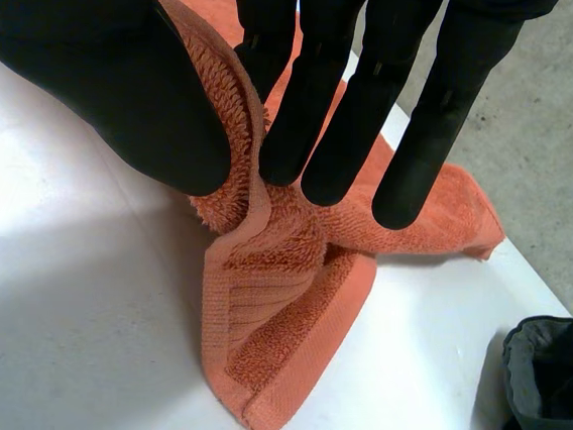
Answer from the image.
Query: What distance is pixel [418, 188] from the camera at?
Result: 125 mm, roughly.
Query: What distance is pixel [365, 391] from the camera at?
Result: 201 mm, roughly.
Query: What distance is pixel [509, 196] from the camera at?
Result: 576 mm, roughly.
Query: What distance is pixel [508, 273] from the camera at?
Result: 475 mm, roughly.
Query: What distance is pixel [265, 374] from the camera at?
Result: 158 mm, roughly.
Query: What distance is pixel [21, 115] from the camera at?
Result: 166 mm, roughly.
